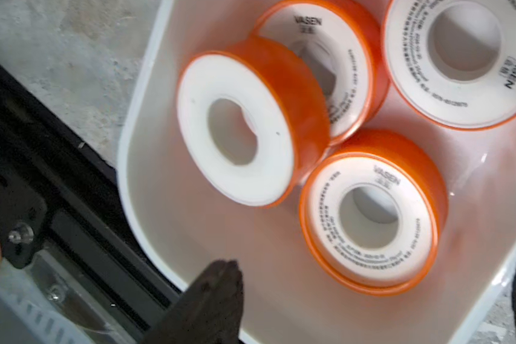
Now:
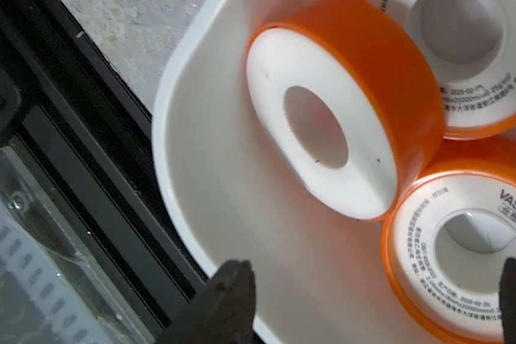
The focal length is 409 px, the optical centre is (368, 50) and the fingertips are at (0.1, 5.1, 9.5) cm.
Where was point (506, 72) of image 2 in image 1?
[344, 92]
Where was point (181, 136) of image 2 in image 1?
[139, 179]
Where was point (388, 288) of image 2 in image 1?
[313, 258]
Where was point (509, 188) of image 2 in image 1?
[377, 163]
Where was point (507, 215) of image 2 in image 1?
[382, 184]
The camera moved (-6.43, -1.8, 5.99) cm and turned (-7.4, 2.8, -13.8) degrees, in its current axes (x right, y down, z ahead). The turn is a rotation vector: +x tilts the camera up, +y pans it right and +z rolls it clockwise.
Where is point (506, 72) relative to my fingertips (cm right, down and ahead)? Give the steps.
In image 1: (344, 92)
Lens distortion: small
Without the rotation = (344, 92) rotated by (7.4, -2.8, 13.8) degrees = (321, 30)
Parallax in x = 321 - 506 = -185 px
Pixels from centre = 321 - 368 = -47 px
Depth = (focal length × move right - pixels from centre × move ahead) / parallax = (409 × (-6.43) - (-47) × 5.99) / (-185) = (-2629.87 - (-281.53)) / (-185) = -2348.34 / (-185) = 12.7 cm
Right of the camera = (x - centre x) × depth / focal length = (506 - 368) × 12.7 / 409 = 4.3 cm
Down from the camera = (y - centre y) × depth / focal length = (72 - 50) × 12.7 / 409 = 0.7 cm
Offset = (right, down, depth) - fingertips = (4.3, 0.7, 12.7) - (0.1, 5.1, 9.5) = (4.2, -4.4, 3.2) cm
Is that point where the fingertips would close? no
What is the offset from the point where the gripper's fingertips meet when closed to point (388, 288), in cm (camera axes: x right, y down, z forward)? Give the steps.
In image 1: (313, 258)
Lens distortion: small
Without the rotation = (313, 258) rotated by (7.4, -2.8, 13.8) degrees = (256, 177)
Parallax in x = 256 - 388 = -132 px
Pixels from centre = 256 - 368 = -112 px
Depth = (focal length × move right - pixels from centre × move ahead) / parallax = (409 × (-6.43) - (-112) × 5.99) / (-132) = (-2629.87 - (-670.88)) / (-132) = -1958.99 / (-132) = 14.8 cm
Right of the camera ≈ 0.7 cm
Down from the camera ≈ 8.0 cm
Offset = (right, down, depth) - fingertips = (0.7, 8.0, 14.8) - (0.1, 5.1, 9.5) = (0.6, 2.9, 5.3) cm
Is that point where the fingertips would close? no
